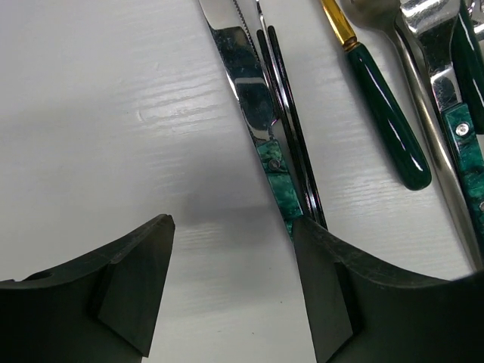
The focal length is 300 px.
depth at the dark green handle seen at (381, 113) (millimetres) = 143
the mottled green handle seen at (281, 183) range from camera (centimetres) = 16
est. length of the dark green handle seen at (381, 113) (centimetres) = 8
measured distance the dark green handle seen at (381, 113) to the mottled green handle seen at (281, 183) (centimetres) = 6
